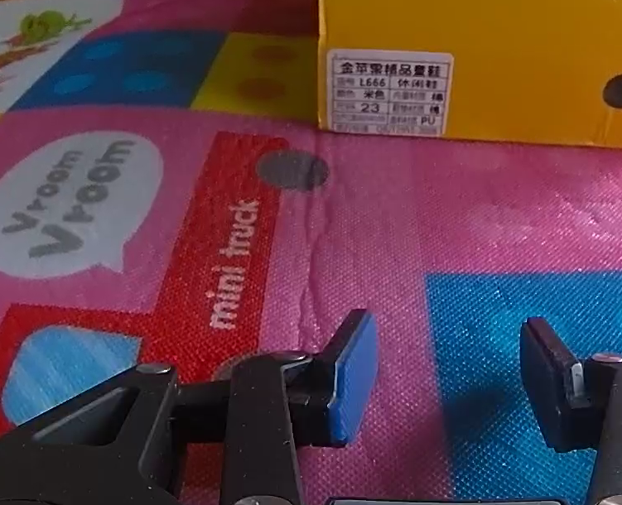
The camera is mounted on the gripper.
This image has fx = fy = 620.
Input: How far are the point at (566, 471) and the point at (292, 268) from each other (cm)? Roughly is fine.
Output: 10
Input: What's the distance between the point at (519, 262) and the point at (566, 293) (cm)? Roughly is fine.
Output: 2
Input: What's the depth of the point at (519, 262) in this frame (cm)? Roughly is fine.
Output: 20
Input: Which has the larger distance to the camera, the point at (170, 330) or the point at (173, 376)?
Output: point at (170, 330)
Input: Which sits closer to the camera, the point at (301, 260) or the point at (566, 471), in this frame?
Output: point at (566, 471)
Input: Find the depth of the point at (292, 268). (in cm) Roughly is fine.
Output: 20
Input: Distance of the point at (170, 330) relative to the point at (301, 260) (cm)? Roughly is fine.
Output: 5
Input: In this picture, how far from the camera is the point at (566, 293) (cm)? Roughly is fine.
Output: 18
